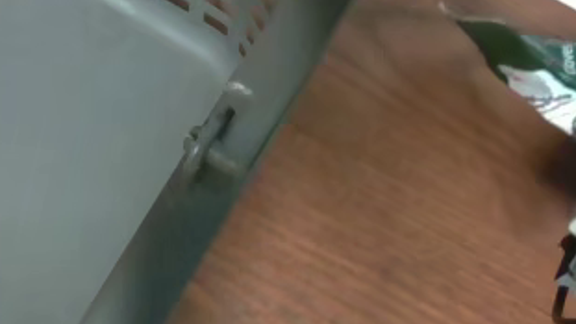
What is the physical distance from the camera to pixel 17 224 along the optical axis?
388 millimetres

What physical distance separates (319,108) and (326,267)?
4.70 inches

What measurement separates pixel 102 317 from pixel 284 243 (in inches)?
11.28

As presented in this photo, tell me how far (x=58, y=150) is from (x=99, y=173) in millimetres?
28

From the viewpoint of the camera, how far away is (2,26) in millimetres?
419

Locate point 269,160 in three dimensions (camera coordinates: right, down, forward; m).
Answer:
(-0.012, -0.001, 0.442)

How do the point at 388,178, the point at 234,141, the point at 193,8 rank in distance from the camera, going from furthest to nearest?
the point at 388,178, the point at 193,8, the point at 234,141

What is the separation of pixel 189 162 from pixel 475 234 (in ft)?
1.12

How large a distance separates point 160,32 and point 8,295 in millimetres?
195

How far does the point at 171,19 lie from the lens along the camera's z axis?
42.8cm

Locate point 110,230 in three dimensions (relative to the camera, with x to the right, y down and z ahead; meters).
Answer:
(-0.111, 0.044, 0.394)

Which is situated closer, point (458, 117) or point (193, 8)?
point (193, 8)

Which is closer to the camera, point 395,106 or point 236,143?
point 236,143

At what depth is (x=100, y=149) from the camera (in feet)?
1.33

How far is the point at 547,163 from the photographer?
1.533 ft

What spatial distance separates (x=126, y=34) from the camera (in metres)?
0.43

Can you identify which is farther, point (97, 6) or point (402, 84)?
point (402, 84)

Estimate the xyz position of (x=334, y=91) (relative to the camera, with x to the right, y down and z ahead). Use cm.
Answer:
(3.6, -5.3, 46.3)

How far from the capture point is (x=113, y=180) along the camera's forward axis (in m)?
0.40

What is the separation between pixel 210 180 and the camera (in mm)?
152

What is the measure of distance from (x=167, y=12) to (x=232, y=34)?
4.9 centimetres

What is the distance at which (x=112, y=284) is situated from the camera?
0.477 ft

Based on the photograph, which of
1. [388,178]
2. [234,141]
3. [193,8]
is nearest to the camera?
[234,141]
